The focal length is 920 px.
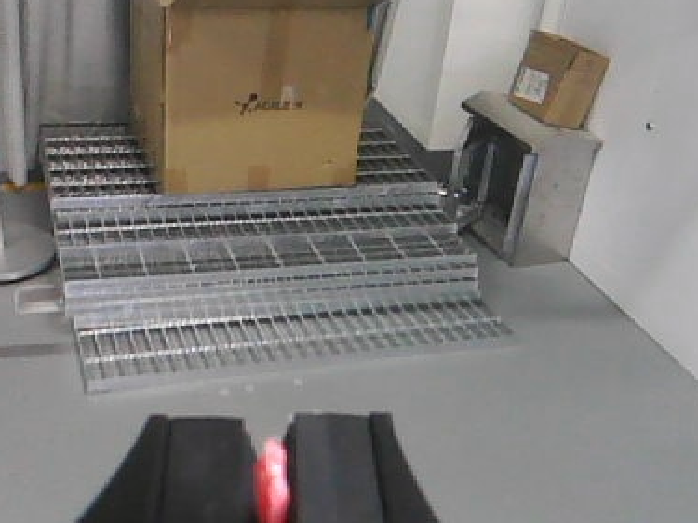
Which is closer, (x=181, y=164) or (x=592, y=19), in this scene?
(x=181, y=164)

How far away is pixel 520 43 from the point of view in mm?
2726

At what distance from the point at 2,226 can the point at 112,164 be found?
302 mm

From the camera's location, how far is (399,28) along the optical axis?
2932mm

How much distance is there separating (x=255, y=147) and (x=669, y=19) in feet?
3.144

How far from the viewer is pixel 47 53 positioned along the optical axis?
2477 millimetres

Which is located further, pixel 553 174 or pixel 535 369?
pixel 553 174

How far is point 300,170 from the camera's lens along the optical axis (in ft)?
7.170

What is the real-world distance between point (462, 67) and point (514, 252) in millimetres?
620

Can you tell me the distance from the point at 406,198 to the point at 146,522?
2.245 meters

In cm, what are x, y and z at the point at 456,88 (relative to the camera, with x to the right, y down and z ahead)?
(31.7, -51.3, 275.2)

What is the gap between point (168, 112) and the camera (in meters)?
1.993

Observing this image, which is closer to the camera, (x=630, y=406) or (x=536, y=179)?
(x=630, y=406)

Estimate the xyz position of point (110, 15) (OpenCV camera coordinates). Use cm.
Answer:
(-65.7, -68.0, 249.1)

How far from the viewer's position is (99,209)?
206.2 centimetres

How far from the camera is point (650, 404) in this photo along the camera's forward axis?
6.499 feet

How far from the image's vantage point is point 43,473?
5.111 feet

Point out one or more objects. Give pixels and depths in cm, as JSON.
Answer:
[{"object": "red spoon", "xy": [272, 501], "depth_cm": 10.1}]
